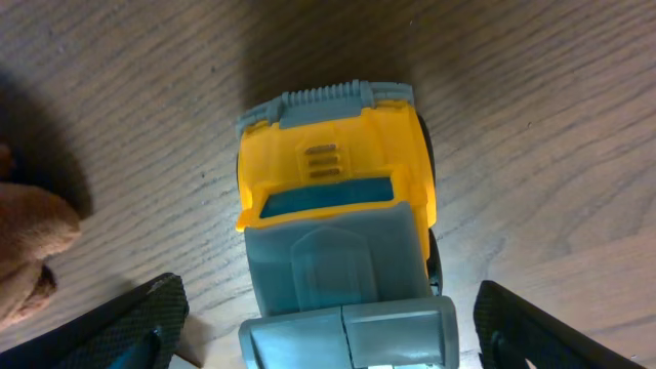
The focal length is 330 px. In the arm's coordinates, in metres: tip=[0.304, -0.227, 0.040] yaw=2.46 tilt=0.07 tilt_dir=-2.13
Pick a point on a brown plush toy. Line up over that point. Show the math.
Brown plush toy: at (39, 220)
Going straight down, the gripper lands at: (324, 305)
Gap right in the picture ~ -0.110 m
Gap up in the picture ~ 0.006 m
Picture right, in the arm's axes = (cos(yaw), sin(yaw)) = (cos(2.46), sin(2.46)) = (-0.777, 0.630)
Picture up, in the arm's axes = (-sin(yaw), cos(yaw)) = (-0.630, -0.777)
Move = gap right * picture right + gap up * picture up = -0.110 * (-0.777, 0.630) + 0.006 * (-0.630, -0.777) = (0.082, -0.074) m
Goal = tip + move = (0.304, -0.227) + (0.082, -0.074) = (0.386, -0.301) m
Distance to move = sqrt(0.082**2 + (-0.074)**2) = 0.110 m
Lined up already (within 0.02 m)? 0.110 >= 0.02, so no
